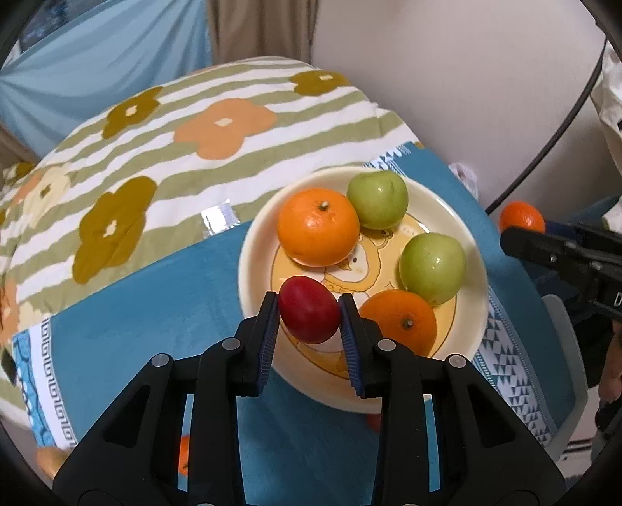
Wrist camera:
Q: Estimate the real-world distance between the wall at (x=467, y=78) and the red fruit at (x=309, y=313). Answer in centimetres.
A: I'd say 79.4 cm.
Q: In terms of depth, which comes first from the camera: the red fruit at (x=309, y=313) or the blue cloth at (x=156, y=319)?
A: It's the red fruit.
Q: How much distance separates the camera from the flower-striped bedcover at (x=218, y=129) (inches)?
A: Somewhere near 22.4 in.
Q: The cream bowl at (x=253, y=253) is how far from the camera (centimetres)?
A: Roughly 16.5 cm from the viewpoint.
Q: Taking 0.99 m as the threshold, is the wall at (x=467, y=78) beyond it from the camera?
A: nope
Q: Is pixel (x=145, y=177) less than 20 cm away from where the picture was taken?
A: nope
